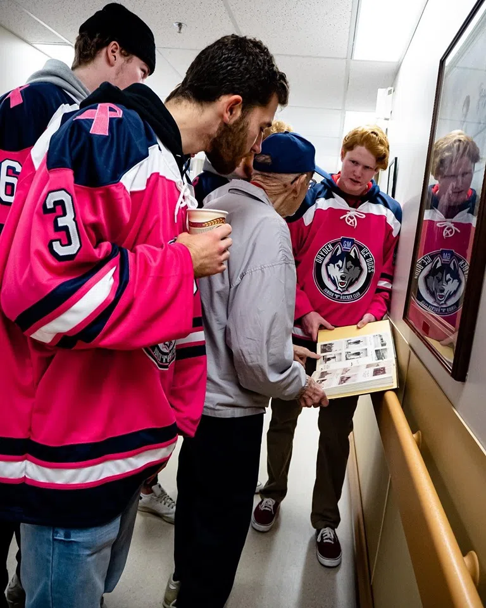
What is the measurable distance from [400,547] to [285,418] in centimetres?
83

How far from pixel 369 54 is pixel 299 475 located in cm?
269

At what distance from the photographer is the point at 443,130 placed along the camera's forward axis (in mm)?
1384

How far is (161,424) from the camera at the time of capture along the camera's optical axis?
91cm

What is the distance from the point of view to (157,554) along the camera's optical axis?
204 cm

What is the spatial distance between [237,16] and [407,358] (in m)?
2.32

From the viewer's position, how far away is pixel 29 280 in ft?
2.29

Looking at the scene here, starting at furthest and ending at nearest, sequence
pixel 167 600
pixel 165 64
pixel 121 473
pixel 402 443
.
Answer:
pixel 165 64 → pixel 167 600 → pixel 402 443 → pixel 121 473

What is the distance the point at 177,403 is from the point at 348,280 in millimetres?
1202

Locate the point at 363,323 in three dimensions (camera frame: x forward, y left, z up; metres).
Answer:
(2.01, -0.52, -0.08)

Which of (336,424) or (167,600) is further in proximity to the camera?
(336,424)

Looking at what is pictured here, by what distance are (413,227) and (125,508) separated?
57.1 inches

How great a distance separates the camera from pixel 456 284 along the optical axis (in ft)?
3.66

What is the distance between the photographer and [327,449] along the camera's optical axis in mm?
2139

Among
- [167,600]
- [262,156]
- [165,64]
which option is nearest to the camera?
[262,156]

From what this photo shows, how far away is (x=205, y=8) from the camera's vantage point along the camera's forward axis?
108 inches

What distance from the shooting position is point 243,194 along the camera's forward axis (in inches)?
54.1

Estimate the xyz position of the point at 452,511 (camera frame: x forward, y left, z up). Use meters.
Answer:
(1.03, -0.47, -0.46)

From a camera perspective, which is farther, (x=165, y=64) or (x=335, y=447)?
(x=165, y=64)

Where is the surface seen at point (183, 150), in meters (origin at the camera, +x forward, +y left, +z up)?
(1.04, 0.13, 0.35)

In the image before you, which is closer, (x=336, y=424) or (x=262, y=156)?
(x=262, y=156)

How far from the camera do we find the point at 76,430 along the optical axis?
82 cm

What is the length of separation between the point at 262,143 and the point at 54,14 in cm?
253
